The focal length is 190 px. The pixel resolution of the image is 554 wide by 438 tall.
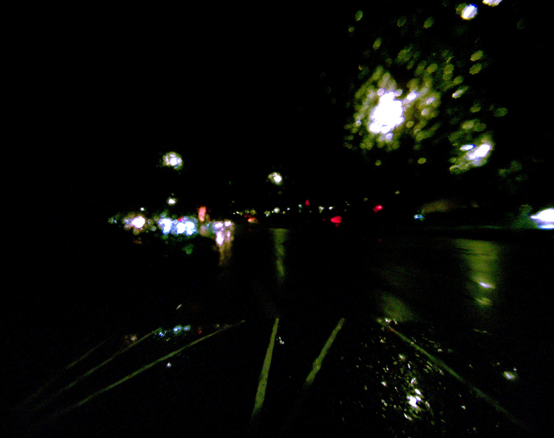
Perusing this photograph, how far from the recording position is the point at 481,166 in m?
58.4

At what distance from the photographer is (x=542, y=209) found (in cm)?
4124

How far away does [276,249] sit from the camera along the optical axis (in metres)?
10.1

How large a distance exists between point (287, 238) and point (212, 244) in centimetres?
513

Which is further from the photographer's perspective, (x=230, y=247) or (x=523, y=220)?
(x=523, y=220)

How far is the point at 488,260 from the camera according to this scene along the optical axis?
6352 millimetres

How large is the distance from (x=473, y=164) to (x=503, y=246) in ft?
229

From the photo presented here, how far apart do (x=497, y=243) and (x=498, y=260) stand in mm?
4079

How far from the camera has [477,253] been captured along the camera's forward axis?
731cm

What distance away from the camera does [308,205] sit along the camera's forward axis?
2155 cm

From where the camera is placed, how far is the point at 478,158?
56.7 meters

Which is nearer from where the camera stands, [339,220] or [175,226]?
[339,220]

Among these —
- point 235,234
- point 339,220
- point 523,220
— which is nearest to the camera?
point 235,234

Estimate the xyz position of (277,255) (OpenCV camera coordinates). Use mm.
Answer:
(-7, 1471, 8347)

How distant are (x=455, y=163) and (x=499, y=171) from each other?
11076 millimetres

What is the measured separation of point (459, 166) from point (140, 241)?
287 feet

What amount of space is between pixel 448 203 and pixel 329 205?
7403 centimetres

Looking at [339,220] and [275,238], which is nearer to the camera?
[275,238]

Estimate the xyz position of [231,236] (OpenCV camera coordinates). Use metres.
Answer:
(-4.13, 1.37, 17.17)

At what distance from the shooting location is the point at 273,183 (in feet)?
146

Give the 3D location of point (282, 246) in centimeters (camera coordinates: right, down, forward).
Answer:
(25, 143, 1096)

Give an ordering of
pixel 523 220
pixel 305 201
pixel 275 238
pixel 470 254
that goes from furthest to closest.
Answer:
pixel 523 220 > pixel 305 201 > pixel 275 238 > pixel 470 254

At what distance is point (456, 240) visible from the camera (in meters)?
10.4
